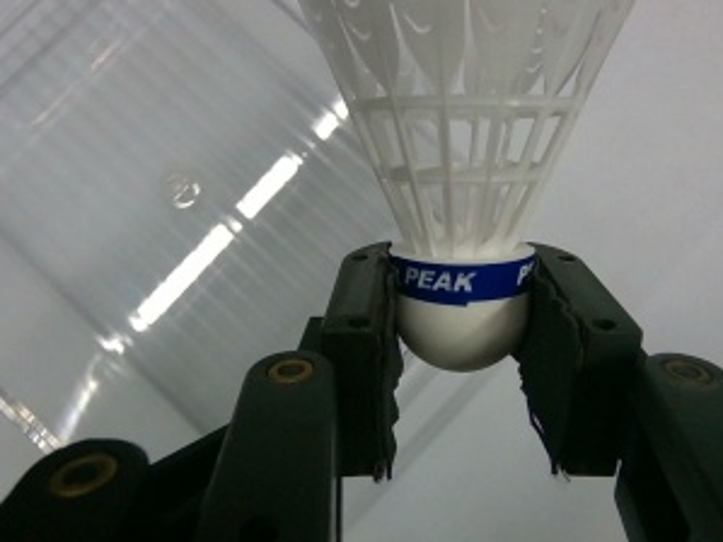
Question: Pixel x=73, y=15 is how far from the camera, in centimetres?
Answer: 26.2 cm.

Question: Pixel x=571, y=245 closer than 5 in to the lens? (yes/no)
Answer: No.

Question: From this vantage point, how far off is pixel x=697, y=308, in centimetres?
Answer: 23.2 cm.

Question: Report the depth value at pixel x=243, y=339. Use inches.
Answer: 9.7 in.

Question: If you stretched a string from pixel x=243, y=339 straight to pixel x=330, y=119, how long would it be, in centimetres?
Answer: 11.0 cm.

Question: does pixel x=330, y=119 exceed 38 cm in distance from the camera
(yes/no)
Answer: No.

